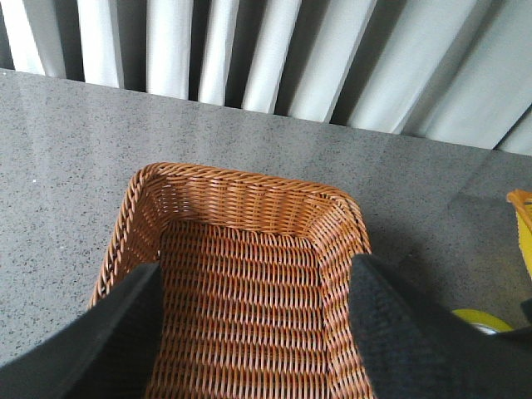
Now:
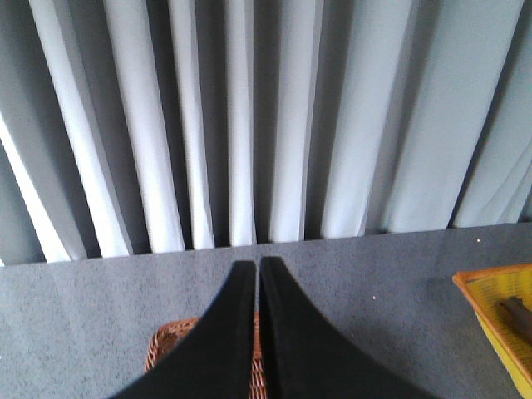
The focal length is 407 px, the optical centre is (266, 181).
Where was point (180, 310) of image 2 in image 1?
[173, 161]
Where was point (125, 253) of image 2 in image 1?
[115, 85]
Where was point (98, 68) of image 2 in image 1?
out of view
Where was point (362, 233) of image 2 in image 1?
[398, 132]
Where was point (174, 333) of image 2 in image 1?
[165, 176]
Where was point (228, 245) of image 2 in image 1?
[239, 108]
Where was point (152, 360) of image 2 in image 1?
[133, 198]
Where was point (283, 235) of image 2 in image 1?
[306, 113]
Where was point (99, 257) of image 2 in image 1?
[81, 81]
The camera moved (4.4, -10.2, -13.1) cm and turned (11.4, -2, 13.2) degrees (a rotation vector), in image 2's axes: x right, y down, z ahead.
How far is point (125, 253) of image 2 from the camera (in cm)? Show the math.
In image 1: (115, 85)
Lens distortion: small
Without the rotation = (115, 85) rotated by (-11.4, 2, -13.2) degrees = (125, 202)
Disparity in y = 202 − 253 = -51 px
Pixels from centre = 202 − 181 = 21 px
Depth = (focal length × move down − pixels from centre × move ahead) ÷ disparity = (407 × (-10.2) − 21 × (-13.1)) ÷ (-51) = (-4151.4 − (-275.1)) ÷ (-51) = -3876.3 ÷ (-51) = 76.0 cm
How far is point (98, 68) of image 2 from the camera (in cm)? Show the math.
In image 1: out of view, so can't triangulate
Estimated depth ≈ 59.7 cm
